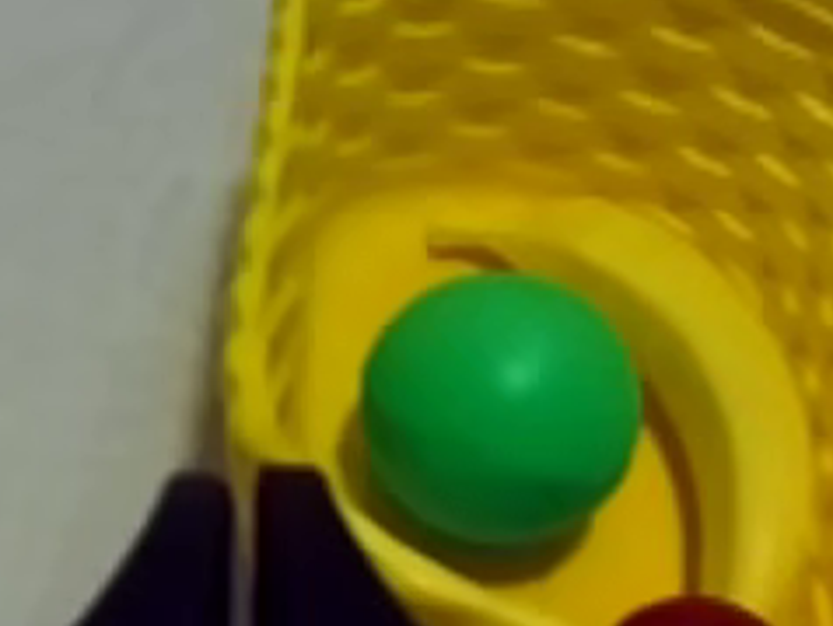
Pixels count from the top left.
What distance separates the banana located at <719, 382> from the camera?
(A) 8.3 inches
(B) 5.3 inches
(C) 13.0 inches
C
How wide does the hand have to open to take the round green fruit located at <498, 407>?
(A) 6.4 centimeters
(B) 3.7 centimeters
A
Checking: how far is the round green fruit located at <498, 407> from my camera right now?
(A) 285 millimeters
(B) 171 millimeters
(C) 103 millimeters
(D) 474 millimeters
A
